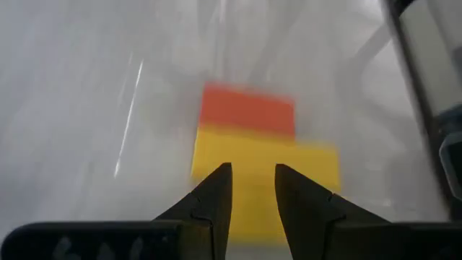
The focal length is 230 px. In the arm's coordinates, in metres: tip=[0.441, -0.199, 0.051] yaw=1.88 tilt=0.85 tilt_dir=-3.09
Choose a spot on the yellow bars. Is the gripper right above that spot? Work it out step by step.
Yellow bars: at (260, 166)
Going straight down, the gripper lands at: (234, 189)
Offset right in the image ≈ 0.016 m
Offset up in the image ≈ 0.015 m
Image right, in the arm's axes = (cos(yaw), sin(yaw)) = (cos(1.88), sin(1.88)) = (-0.304, 0.953)
Image up, in the arm's axes = (-sin(yaw), cos(yaw)) = (-0.953, -0.304)
Move = offset right * image right + offset up * image up = 0.016 * (-0.304, 0.953) + 0.015 * (-0.953, -0.304) = (-0.019, 0.011) m
Target = tip + move = (0.441, -0.199) + (-0.019, 0.011) = (0.422, -0.188) m
Length of the move = sqrt((-0.019)^2 + 0.011^2) = 0.022 m
Lined up (within 0.02 m)? 0.022 >= 0.02, so no
